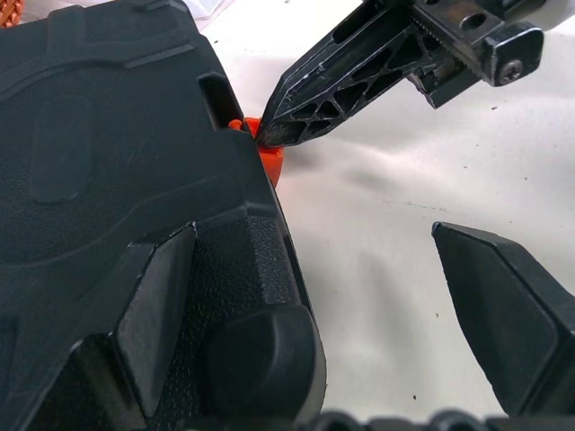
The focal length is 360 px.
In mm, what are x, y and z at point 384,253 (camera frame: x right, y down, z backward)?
(46, 16, -167)

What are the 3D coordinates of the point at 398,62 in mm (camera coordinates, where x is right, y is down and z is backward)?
(42, -59, -131)

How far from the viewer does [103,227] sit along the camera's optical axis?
111 mm

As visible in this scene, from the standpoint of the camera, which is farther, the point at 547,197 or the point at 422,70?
the point at 547,197

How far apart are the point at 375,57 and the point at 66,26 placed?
0.511 feet

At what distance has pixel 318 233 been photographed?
0.574ft

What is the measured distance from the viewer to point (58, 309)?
99 millimetres

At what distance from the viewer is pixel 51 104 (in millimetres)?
147

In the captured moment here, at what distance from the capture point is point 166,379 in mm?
80

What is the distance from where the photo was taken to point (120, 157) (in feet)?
0.41

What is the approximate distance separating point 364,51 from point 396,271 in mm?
95

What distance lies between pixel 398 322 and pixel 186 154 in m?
0.11

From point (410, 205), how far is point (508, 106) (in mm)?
102

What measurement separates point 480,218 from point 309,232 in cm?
8.6

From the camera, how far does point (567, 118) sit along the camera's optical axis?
20.6 cm

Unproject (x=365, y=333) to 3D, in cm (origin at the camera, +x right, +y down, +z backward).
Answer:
(3.2, 4.8, -14.8)

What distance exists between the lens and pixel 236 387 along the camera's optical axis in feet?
0.25

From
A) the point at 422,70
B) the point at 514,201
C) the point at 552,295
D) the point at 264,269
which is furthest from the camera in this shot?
the point at 514,201

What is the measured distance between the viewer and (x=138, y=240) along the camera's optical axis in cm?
8.4

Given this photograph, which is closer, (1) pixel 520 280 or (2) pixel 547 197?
(1) pixel 520 280

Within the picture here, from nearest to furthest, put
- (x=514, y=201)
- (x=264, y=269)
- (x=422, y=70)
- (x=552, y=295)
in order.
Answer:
(x=552, y=295) < (x=264, y=269) < (x=422, y=70) < (x=514, y=201)

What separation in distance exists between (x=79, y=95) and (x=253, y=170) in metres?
0.09
